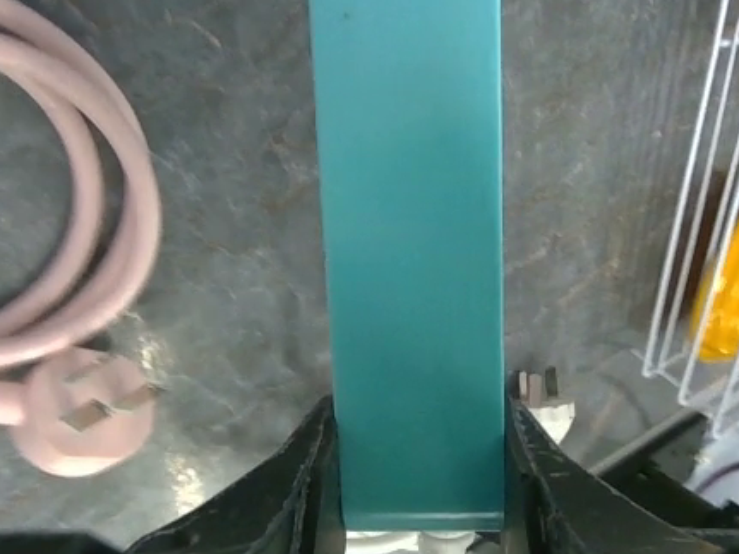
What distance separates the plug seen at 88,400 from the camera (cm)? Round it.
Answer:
19
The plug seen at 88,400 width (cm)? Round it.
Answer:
4
